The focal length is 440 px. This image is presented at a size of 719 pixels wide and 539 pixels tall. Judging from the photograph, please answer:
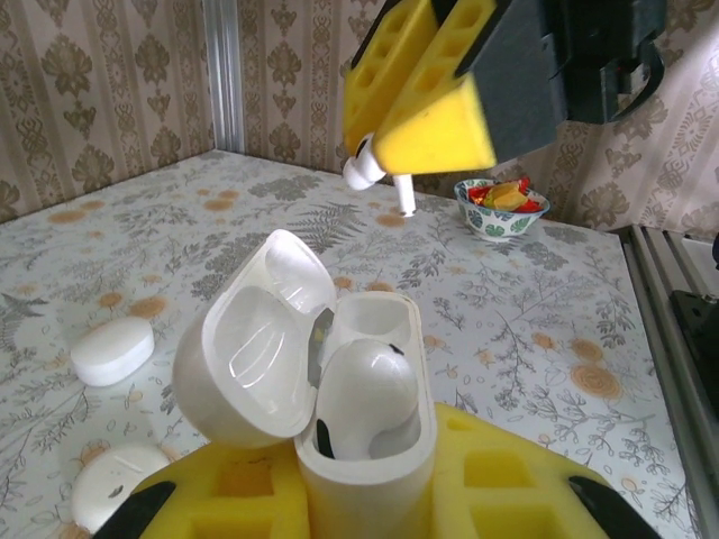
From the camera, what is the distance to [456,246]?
555mm

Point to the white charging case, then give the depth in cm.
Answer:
[362,448], 6.4 cm

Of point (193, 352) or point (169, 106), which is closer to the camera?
point (193, 352)

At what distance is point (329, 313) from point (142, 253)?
1.489 feet

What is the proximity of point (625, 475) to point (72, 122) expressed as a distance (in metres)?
0.710

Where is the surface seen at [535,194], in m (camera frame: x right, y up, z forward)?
(0.231, 0.101, 0.586)

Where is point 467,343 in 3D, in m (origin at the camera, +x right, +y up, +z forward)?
(0.093, -0.065, 0.390)

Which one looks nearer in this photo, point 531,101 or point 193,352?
point 193,352

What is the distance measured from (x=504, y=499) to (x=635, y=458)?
308 millimetres

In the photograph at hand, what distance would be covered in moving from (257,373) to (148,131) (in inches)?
29.49

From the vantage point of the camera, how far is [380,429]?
63 mm

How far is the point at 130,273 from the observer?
1.449ft

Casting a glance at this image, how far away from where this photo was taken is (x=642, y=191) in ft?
2.106

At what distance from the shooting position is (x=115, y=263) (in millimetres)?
456

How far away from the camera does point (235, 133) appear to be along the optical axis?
2.773 ft

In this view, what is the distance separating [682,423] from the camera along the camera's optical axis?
32.7 cm

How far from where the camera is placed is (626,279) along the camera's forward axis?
515 mm

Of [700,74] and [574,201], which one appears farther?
[574,201]
